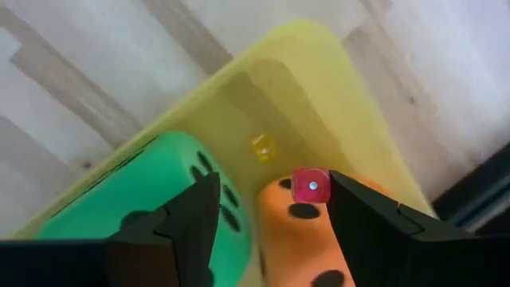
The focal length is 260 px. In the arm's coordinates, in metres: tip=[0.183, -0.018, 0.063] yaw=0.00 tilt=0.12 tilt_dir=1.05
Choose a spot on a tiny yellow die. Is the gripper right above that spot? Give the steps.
Tiny yellow die: at (261, 147)
Where the gripper would land: (262, 140)
Offset right in the picture ≈ -0.001 m
Offset up in the picture ≈ -0.005 m
Picture right, in the arm's axes = (cos(yaw), sin(yaw)) = (cos(0.00), sin(0.00)) = (1.000, 0.000)
Picture up, in the arm's axes = (-sin(yaw), cos(yaw)) = (0.000, 1.000)
Move = offset right · picture right + offset up · picture up = -0.001 · (1.000, 0.000) + (-0.005) · (0.000, 1.000) = (-0.001, -0.005) m
Target = tip + move = (0.183, -0.018) + (-0.001, -0.005) = (0.182, -0.023) m
Length of the move = √((-0.001)² + (-0.005)²) = 0.005 m
Lined up (within 0.02 m)? 0.005 < 0.02, so yes
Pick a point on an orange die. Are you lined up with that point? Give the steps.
Orange die: at (299, 238)
Where the gripper would land: (262, 140)
Offset right in the picture ≈ 0.012 m
Offset up in the picture ≈ -0.032 m
Picture right, in the arm's axes = (cos(yaw), sin(yaw)) = (cos(0.00), sin(0.00)) = (1.000, 0.000)
Picture up, in the arm's axes = (-sin(yaw), cos(yaw)) = (0.000, 1.000)
Move = offset right · picture right + offset up · picture up = 0.012 · (1.000, 0.000) + (-0.032) · (0.000, 1.000) = (0.012, -0.032) m
Target = tip + move = (0.183, -0.018) + (0.012, -0.032) = (0.195, -0.050) m
Length of the move = √(0.012² + (-0.032)²) = 0.034 m
Lined up (within 0.02 m)? 0.034 ≥ 0.02, so no
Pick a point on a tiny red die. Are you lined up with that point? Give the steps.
Tiny red die: at (310, 185)
Where the gripper would land: (262, 140)
Offset right in the picture ≈ 0.011 m
Offset up in the picture ≈ 0.004 m
Picture right, in the arm's axes = (cos(yaw), sin(yaw)) = (cos(0.00), sin(0.00)) = (1.000, 0.000)
Picture up, in the arm's axes = (-sin(yaw), cos(yaw)) = (0.000, 1.000)
Move = offset right · picture right + offset up · picture up = 0.011 · (1.000, 0.000) + 0.004 · (0.000, 1.000) = (0.011, 0.004) m
Target = tip + move = (0.183, -0.018) + (0.011, 0.004) = (0.194, -0.014) m
Length of the move = √(0.011² + 0.004²) = 0.012 m
Lined up (within 0.02 m)? 0.012 < 0.02, so yes
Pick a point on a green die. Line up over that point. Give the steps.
Green die: at (136, 191)
Where the gripper would land: (262, 140)
Offset right in the picture ≈ -0.060 m
Offset up in the picture ≈ -0.002 m
Picture right, in the arm's axes = (cos(yaw), sin(yaw)) = (cos(0.00), sin(0.00)) = (1.000, 0.000)
Picture up, in the arm's axes = (-sin(yaw), cos(yaw)) = (0.000, 1.000)
Move = offset right · picture right + offset up · picture up = -0.060 · (1.000, 0.000) + (-0.002) · (0.000, 1.000) = (-0.060, -0.002) m
Target = tip + move = (0.183, -0.018) + (-0.060, -0.002) = (0.123, -0.020) m
Length of the move = √((-0.060)² + (-0.002)²) = 0.060 m
Already lined up (within 0.02 m)? 0.060 ≥ 0.02, so no
